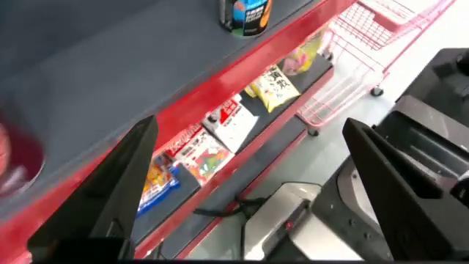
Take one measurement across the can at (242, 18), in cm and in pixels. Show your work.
Actual size ~ 6.0 cm
Endpoints: (220, 18), (268, 18)
Apparent size = 268 - 220 = 48 px
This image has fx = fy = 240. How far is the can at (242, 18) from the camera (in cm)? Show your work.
Distance = focal length * actual size / apparent size = 240 * 6.0 / 48 = 30.0 cm
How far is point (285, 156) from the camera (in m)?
1.27
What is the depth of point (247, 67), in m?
0.30
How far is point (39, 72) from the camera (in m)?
0.27
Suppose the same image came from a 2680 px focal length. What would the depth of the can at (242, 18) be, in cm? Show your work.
Distance = focal length * actual size / apparent size = 2680 * 6.0 / 48 = 335.0 cm
